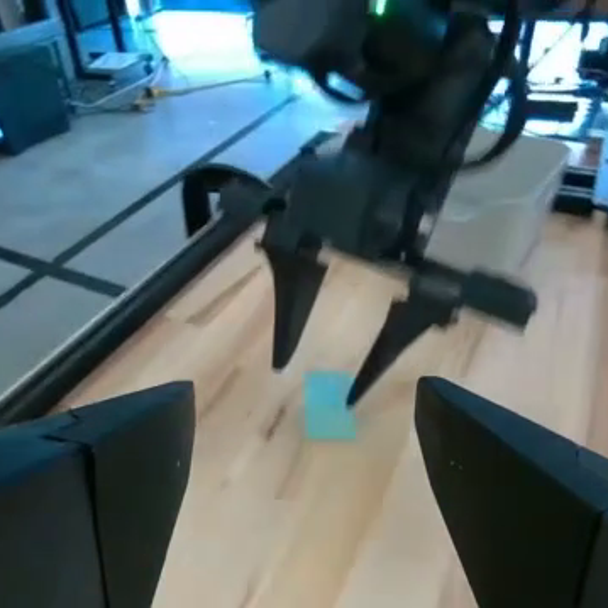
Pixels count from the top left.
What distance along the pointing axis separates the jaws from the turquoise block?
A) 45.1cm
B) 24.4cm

B

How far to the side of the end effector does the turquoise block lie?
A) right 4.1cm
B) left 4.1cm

A

